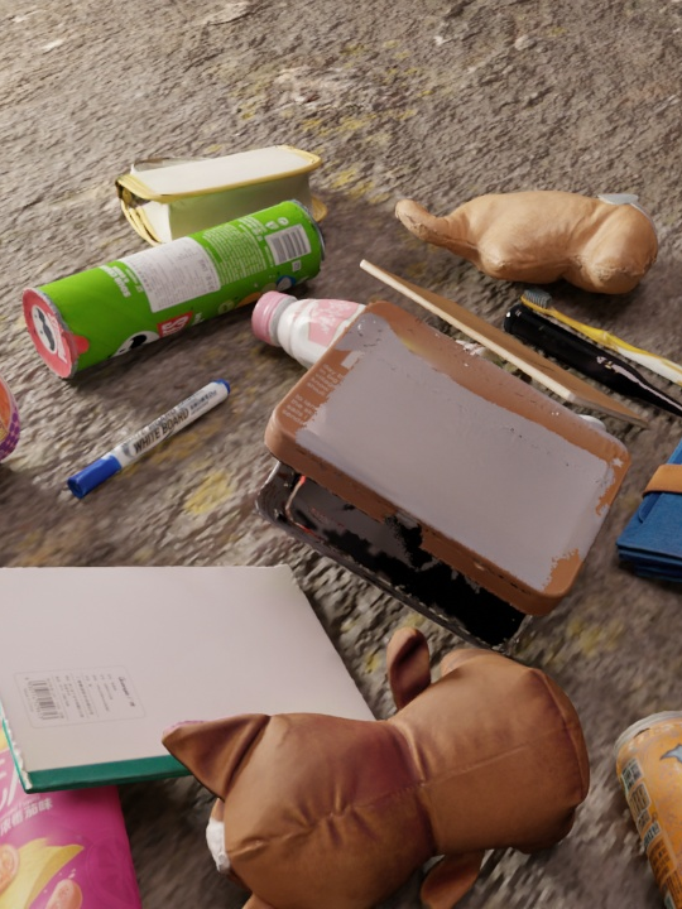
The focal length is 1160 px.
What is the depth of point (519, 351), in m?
0.87
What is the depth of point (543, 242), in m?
0.97
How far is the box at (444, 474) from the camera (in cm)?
64.9
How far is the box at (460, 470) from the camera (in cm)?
77.3
